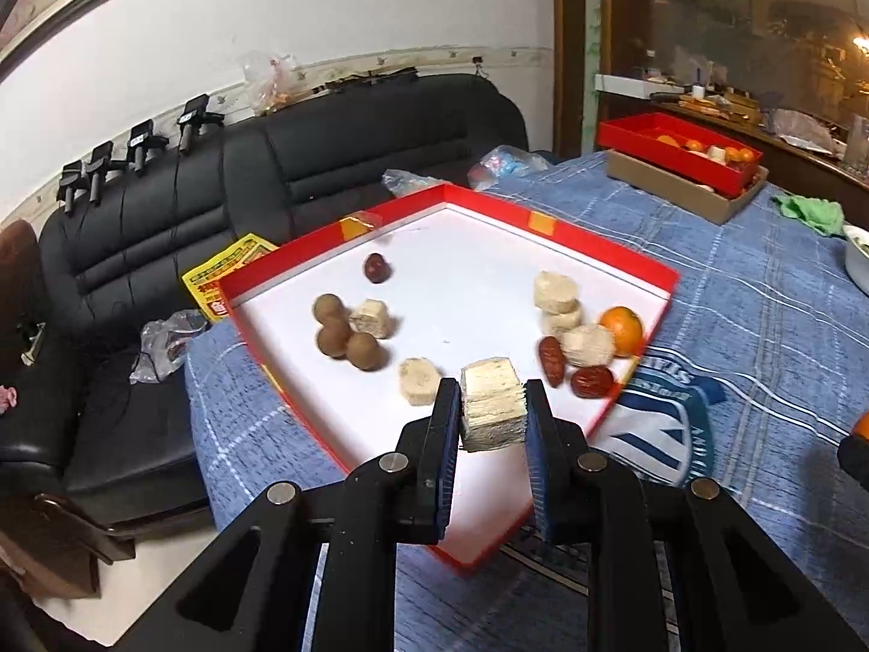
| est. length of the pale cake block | 2.9 cm |
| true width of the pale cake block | 1.8 cm |
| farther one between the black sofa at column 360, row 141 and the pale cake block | The black sofa |
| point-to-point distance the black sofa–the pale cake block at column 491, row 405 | 111.6 cm |
